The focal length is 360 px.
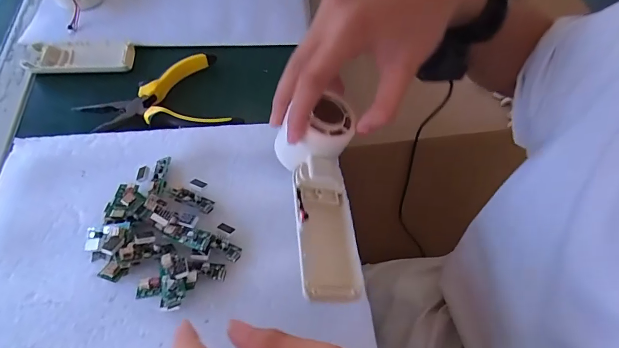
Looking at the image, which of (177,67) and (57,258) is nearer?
(57,258)

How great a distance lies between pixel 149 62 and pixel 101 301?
277 millimetres

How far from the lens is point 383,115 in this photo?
268 mm

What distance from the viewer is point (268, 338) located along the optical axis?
0.624 ft

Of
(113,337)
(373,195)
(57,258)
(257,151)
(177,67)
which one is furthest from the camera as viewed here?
(373,195)

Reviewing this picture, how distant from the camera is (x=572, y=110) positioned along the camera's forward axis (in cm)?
25.9

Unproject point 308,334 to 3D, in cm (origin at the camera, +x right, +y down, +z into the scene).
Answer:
(0.0, 10.9, 24.3)

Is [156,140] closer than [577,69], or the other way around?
[577,69]

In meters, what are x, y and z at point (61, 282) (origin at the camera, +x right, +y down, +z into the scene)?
(-0.172, 0.076, 0.252)

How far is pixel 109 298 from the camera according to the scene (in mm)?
247

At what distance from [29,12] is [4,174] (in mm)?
266

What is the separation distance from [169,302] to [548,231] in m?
0.271

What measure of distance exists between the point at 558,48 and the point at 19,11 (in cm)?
58.9

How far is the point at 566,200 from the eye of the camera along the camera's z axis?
0.251 meters

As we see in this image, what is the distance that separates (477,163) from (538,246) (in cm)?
16.5

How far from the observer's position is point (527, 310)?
26.7 centimetres

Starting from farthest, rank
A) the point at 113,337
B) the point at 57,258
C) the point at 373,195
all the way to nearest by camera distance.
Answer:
the point at 373,195, the point at 57,258, the point at 113,337

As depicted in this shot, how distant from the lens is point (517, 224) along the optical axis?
29.5cm

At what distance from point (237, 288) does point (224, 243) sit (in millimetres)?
35

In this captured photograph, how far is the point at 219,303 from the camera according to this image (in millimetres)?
246

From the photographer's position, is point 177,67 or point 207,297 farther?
point 177,67

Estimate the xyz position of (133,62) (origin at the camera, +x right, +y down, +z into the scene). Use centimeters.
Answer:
(-19.7, -12.5, 41.4)

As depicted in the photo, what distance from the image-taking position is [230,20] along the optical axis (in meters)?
0.550
